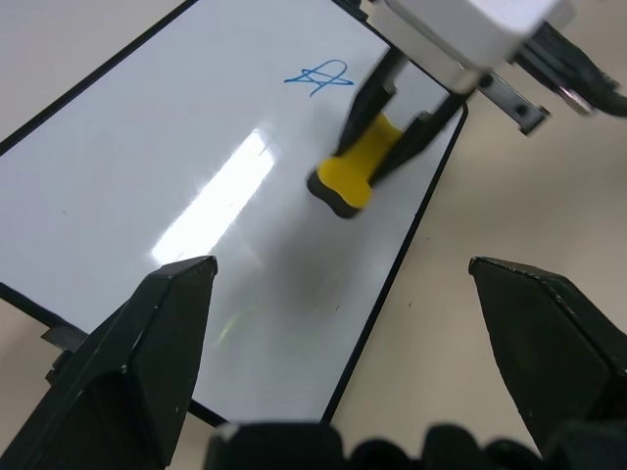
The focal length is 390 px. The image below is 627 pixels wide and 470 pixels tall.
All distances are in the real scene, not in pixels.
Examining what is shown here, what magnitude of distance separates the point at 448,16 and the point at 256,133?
14.7 cm

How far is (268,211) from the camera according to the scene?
0.222m

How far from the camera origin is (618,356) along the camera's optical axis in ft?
0.197

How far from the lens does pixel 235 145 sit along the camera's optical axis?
8.94 inches

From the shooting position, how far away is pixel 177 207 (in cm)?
20.3

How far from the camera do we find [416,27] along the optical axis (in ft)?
0.376

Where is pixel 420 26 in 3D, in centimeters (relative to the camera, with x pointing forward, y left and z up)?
(11.4, -3.2, 6.2)

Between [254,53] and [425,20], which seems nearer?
[425,20]

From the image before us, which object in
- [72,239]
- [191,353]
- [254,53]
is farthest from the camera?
[254,53]

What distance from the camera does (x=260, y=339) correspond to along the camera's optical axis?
0.649ft

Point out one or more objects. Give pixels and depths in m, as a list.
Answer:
- yellow eraser (355,171): 0.215 m

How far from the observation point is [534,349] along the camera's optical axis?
75 millimetres

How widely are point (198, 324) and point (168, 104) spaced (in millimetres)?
170

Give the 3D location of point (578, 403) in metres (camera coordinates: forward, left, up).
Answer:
(0.064, -0.045, -0.028)

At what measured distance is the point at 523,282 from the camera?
0.081 m

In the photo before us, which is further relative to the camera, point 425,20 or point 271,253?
point 271,253

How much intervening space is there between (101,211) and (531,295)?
18.4 centimetres

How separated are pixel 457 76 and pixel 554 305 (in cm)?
8.6
